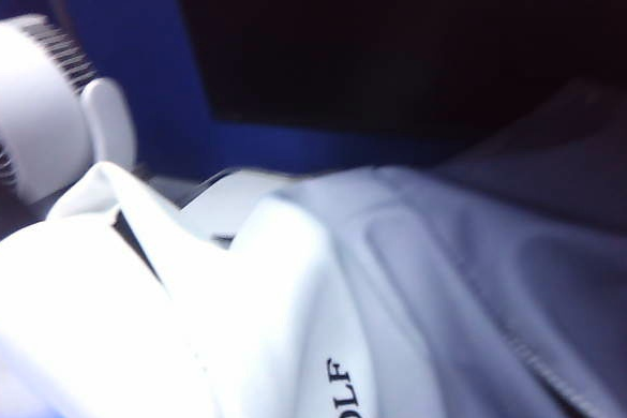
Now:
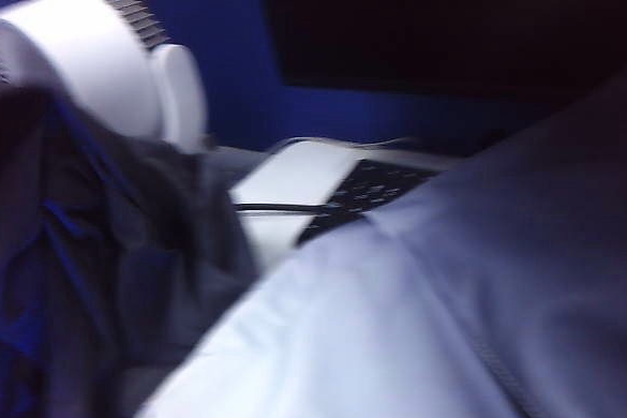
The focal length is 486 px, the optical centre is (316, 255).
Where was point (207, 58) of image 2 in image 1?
[138, 92]
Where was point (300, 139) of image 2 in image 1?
[234, 172]
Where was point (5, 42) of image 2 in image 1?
out of view
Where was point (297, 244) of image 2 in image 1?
hidden
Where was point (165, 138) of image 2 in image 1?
hidden
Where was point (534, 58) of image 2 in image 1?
[444, 102]
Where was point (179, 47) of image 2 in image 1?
[109, 81]
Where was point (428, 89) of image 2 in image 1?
[352, 128]
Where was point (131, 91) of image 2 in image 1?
[58, 126]
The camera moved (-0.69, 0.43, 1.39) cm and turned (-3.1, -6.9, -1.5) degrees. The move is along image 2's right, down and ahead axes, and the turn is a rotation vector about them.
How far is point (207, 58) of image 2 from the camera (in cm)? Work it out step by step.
In image 1: (138, 92)
Lens distortion: small
With the camera's turn undone = (138, 92) rotated by (3.1, 6.9, 1.5) degrees = (204, 65)
Parallax in y = 65 - 58 = 7 px, too small to triangulate
Depth by eye ≈ 72.8 cm
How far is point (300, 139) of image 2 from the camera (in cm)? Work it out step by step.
In image 1: (234, 172)
Lens distortion: small
With the camera's turn undone = (234, 172) rotated by (3.1, 6.9, 1.5) degrees = (295, 145)
Parallax in y = 145 - 139 = 6 px, too small to triangulate
Depth by eye ≈ 73.2 cm
